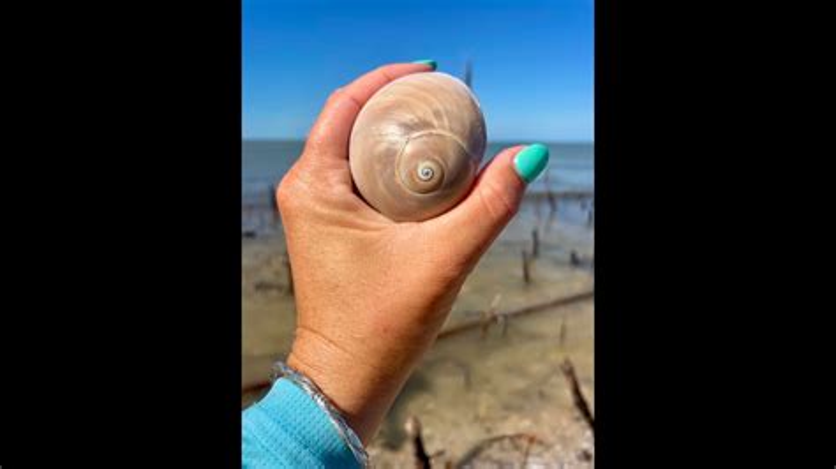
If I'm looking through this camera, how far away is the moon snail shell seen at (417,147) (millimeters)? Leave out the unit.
458
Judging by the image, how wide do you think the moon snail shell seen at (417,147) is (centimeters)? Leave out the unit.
7.0
